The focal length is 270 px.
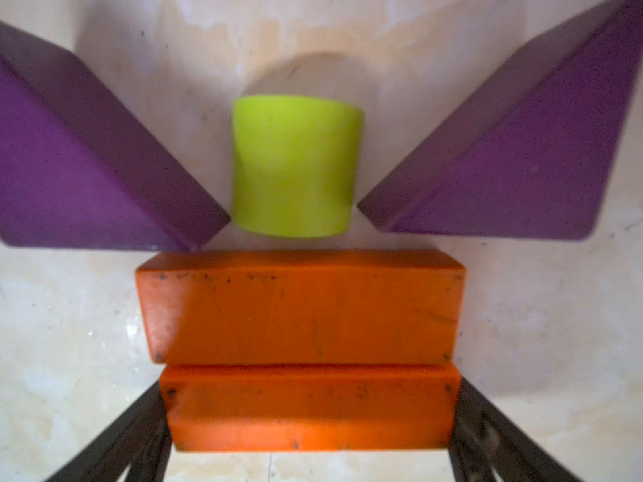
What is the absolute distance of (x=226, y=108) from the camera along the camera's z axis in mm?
75

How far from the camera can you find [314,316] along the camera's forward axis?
0.076 m

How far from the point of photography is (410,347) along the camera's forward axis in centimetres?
8.0

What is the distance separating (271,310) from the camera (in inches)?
2.92

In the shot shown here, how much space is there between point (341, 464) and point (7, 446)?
0.136m

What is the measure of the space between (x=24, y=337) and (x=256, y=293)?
0.305ft

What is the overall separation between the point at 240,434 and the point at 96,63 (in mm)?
109

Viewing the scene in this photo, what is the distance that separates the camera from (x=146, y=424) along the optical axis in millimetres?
75

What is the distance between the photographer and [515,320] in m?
0.100

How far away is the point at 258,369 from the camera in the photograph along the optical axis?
7.8 cm

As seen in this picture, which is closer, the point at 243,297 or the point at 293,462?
the point at 243,297

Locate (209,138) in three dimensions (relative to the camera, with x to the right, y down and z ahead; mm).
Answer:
(-33, -28, 76)

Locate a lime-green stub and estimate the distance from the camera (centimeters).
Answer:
(295, 167), 6.4 centimeters

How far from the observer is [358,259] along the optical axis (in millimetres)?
79

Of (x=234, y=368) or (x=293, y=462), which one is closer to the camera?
(x=234, y=368)

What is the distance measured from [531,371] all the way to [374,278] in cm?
7.8

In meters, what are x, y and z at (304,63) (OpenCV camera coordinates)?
(-0.005, -0.046, 0.074)
